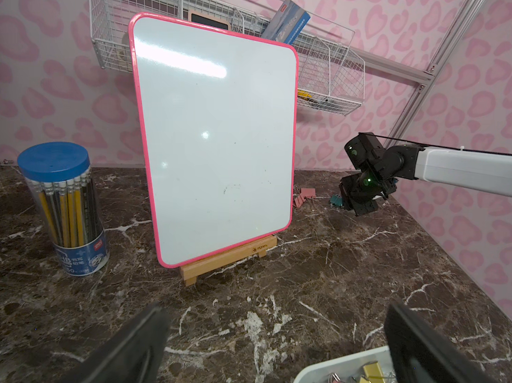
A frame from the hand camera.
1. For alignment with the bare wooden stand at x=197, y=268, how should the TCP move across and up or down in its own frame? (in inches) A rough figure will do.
5 inches to the left / 8 inches down.
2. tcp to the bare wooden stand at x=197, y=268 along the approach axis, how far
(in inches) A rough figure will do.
About 9 inches.
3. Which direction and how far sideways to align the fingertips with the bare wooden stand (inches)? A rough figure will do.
5 inches to the left.
